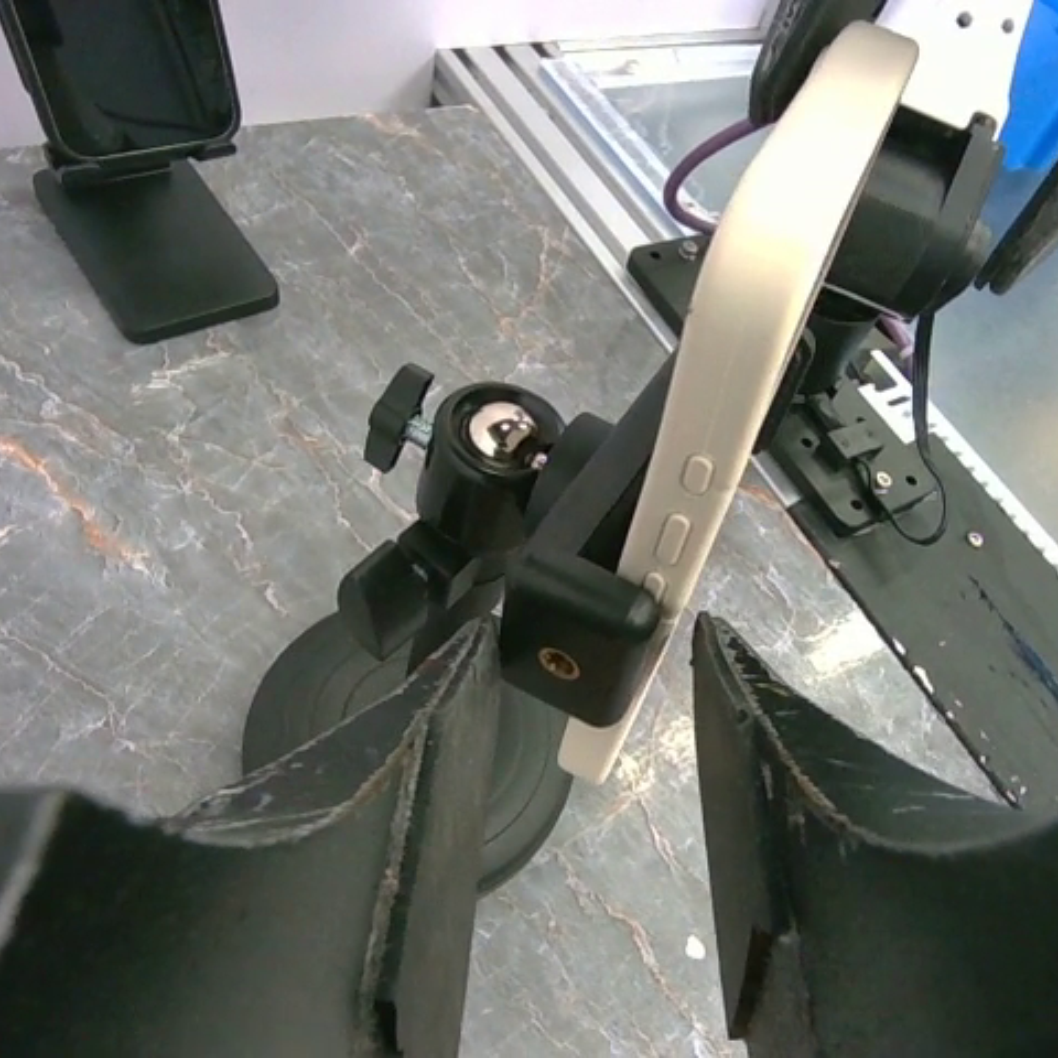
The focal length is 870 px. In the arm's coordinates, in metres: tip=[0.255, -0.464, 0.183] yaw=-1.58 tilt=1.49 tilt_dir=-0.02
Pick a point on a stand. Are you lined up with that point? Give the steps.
Stand: pixel (164, 254)
Spot straight below the gripper: (596, 640)
Error right in the image ≈ -0.174 m
Error up in the image ≈ 0.257 m
Image right, in the arm's axes = (cos(yaw), sin(yaw)) = (cos(-1.58), sin(-1.58)) = (-0.009, -1.000)
Image up, in the arm's axes = (-sin(yaw), cos(yaw)) = (1.000, -0.009)
Move = error right · image right + error up · image up = -0.174 · (-0.009, -1.000) + 0.257 · (1.000, -0.009) = (0.259, 0.172) m
Goal = tip + move = (0.255, -0.464) + (0.259, 0.172) = (0.514, -0.292) m
Distance to move = √(0.259² + 0.172²) = 0.311 m
Lined up (within 0.02 m)? 0.311 ≥ 0.02, so no
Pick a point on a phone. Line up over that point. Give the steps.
Phone: pixel (131, 78)
Spot straight below the gripper: (596, 640)
Error right in the image ≈ -0.172 m
Error up in the image ≈ 0.265 m
Image right, in the arm's axes = (cos(yaw), sin(yaw)) = (cos(-1.58), sin(-1.58)) = (-0.009, -1.000)
Image up, in the arm's axes = (-sin(yaw), cos(yaw)) = (1.000, -0.009)
Move = error right · image right + error up · image up = -0.172 · (-0.009, -1.000) + 0.265 · (1.000, -0.009) = (0.267, 0.170) m
Goal = tip + move = (0.255, -0.464) + (0.267, 0.170) = (0.522, -0.294) m
Distance to move = √(0.267² + 0.170²) = 0.317 m
Lined up before moving (within 0.02 m)? 0.317 ≥ 0.02, so no
